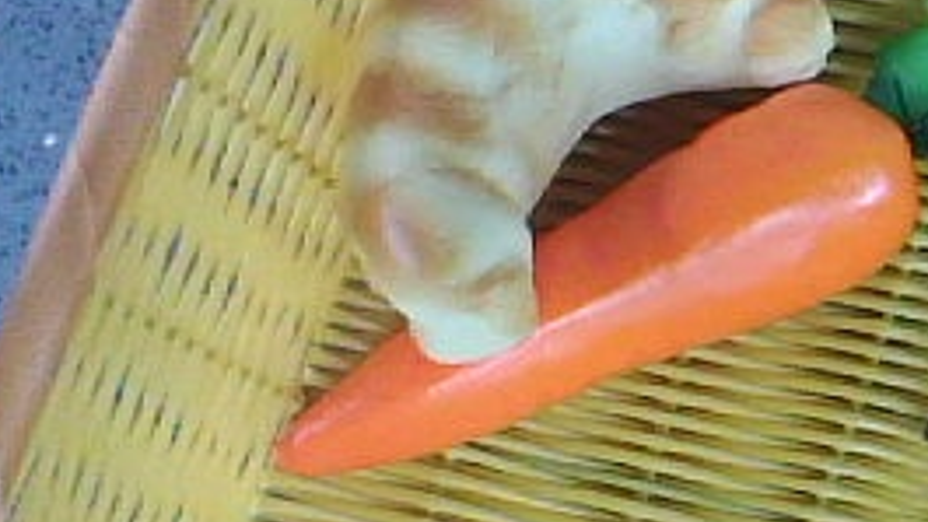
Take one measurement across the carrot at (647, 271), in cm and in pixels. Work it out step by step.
Physical span ≈ 14.3 cm
Opposite edges: (276, 457), (909, 141)
Span in pixels = √((909 - 276)² + (457 - 141)²) = 707 px
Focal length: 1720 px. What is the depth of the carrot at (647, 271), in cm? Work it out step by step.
Depth = focal length × physical span / span in pixels = 1720 × 14.3 / 707 = 34.8 cm
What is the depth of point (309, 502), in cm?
35.7
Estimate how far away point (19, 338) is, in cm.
30.1
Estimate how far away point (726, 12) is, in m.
0.348
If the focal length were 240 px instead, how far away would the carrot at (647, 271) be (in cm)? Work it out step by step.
Depth = focal length × physical span / span in pixels = 240 × 14.3 / 707 = 4.9 cm
